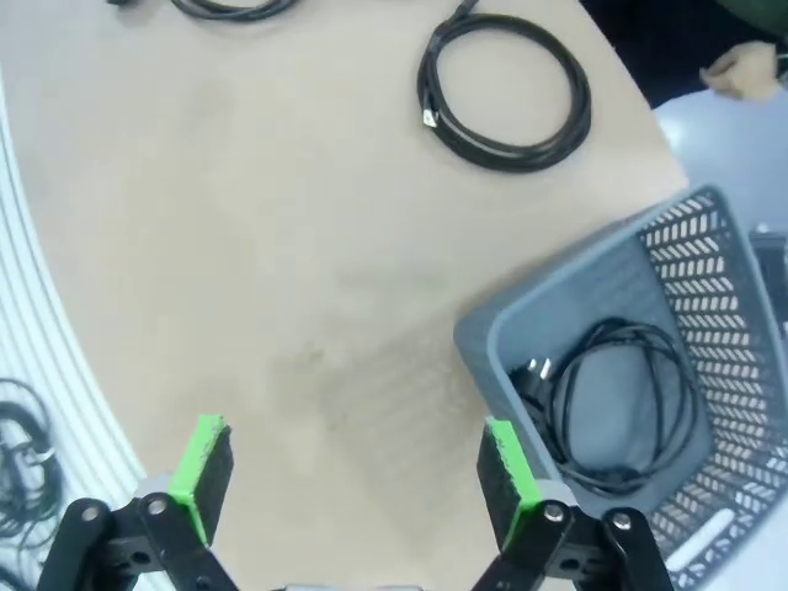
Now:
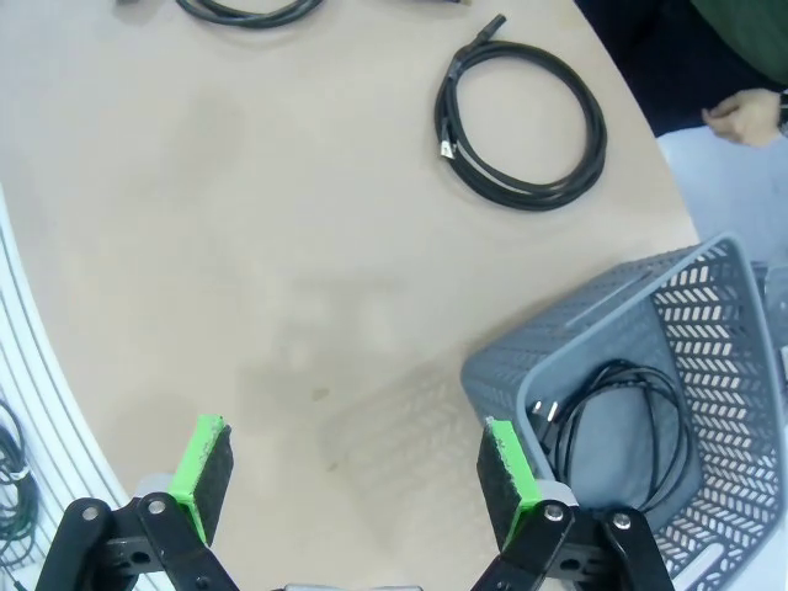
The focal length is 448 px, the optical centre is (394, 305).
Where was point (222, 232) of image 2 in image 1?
[221, 208]
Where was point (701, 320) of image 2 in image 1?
[697, 275]
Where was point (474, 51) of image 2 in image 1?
[453, 25]
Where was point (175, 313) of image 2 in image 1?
[181, 286]
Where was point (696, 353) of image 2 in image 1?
[695, 310]
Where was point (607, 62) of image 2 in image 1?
[591, 27]
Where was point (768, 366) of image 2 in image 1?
[766, 319]
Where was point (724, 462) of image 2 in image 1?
[733, 425]
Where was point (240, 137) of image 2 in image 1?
[235, 121]
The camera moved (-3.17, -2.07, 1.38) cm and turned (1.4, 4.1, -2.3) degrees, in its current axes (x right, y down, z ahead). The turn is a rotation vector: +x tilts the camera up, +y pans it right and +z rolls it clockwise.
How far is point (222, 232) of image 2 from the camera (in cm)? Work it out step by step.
Same point in image 1: (221, 208)
Lens distortion: too large to triangulate
Estimated depth ≈ 31.8 cm
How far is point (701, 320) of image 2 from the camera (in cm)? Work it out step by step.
Same point in image 1: (697, 275)
Lens distortion: too large to triangulate
Estimated depth ≈ 32.6 cm
